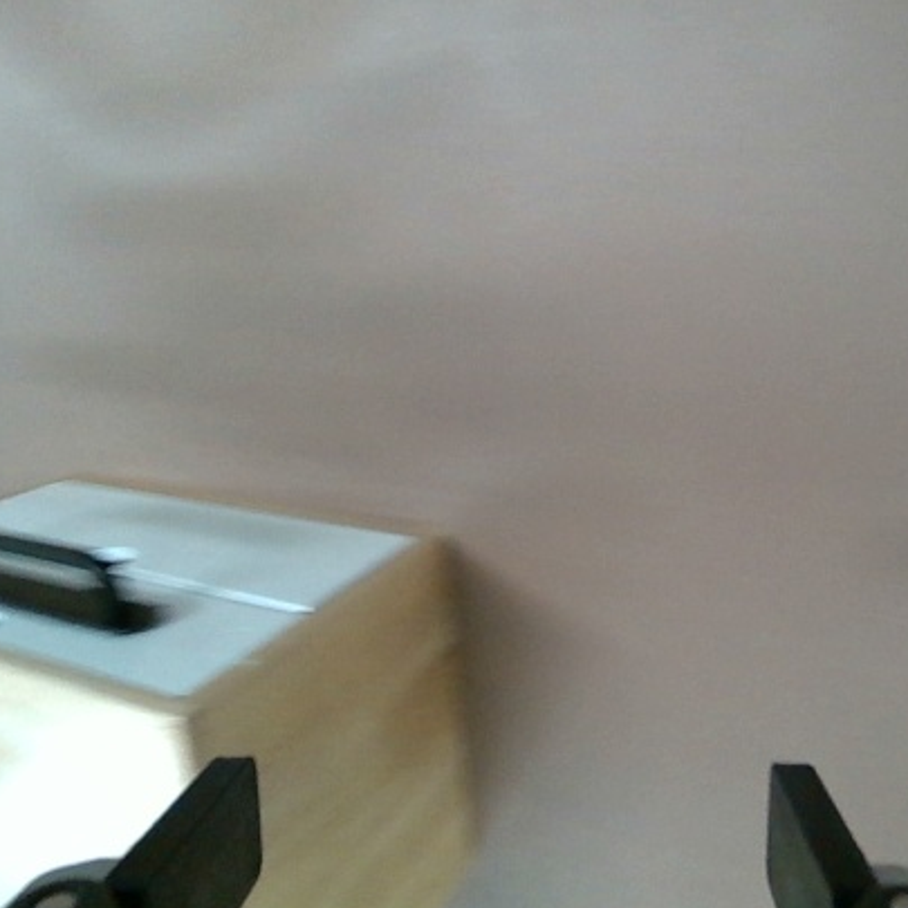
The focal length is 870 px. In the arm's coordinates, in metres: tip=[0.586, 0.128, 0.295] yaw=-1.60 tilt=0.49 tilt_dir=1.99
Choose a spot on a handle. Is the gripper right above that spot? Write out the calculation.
Handle: pixel (19, 557)
Spot straight below the gripper: (814, 409)
Error right in the image ≈ -0.392 m
Error up in the image ≈ -0.083 m
Image right, in the arm's axes = (cos(yaw), sin(yaw)) = (cos(-1.60), sin(-1.60)) = (-0.029, -1.000)
Image up, in the arm's axes = (-sin(yaw), cos(yaw)) = (1.000, -0.029)
Move = error right × image right + error up × image up = -0.392 × (-0.029, -1.000) + (-0.083) × (1.000, -0.029) = (-0.072, 0.394) m
Target = tip + move = (0.586, 0.128) + (-0.072, 0.394) = (0.514, 0.522) m
Length of the move = √((-0.072)² + 0.394²) = 0.401 m
Lined up (within 0.02 m)? 0.401 ≥ 0.02, so no
